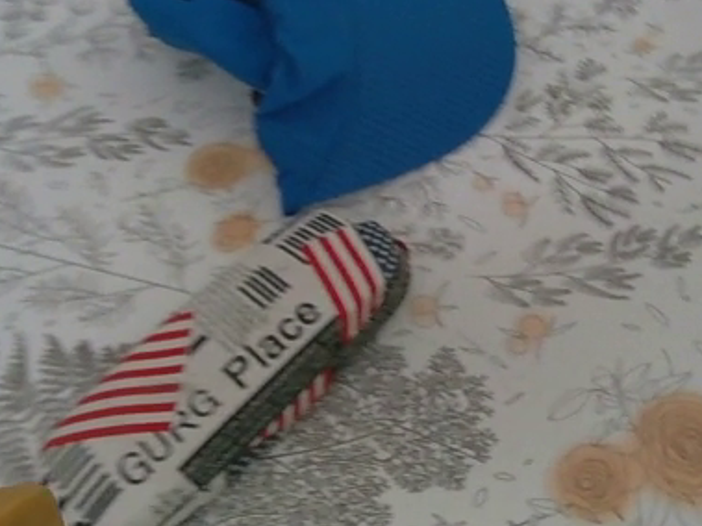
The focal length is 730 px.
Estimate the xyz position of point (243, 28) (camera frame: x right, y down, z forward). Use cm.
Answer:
(-4.9, -10.9, 34.4)

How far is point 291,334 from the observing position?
0.275 metres

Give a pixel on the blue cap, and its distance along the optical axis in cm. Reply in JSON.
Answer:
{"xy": [354, 47], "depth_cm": 33.0}

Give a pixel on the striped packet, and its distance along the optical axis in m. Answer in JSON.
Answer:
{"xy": [226, 371], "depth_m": 0.270}

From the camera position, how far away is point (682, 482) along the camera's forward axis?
27.2 cm

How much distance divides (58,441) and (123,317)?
0.209ft

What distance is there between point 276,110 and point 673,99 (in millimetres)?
205

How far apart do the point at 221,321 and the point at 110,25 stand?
0.688 feet

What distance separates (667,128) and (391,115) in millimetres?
143

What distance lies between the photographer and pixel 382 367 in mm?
303

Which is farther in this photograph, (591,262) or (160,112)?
(160,112)

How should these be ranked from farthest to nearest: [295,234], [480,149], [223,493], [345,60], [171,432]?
1. [480,149]
2. [345,60]
3. [295,234]
4. [223,493]
5. [171,432]

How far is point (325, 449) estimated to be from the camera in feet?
0.945

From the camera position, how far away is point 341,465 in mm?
284

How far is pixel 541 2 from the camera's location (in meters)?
0.402

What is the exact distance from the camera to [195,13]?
343 mm

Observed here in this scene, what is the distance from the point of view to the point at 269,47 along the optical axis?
337 millimetres

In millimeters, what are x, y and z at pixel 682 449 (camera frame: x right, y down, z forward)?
(132, 74, 278)

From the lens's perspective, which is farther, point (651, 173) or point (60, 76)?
point (60, 76)
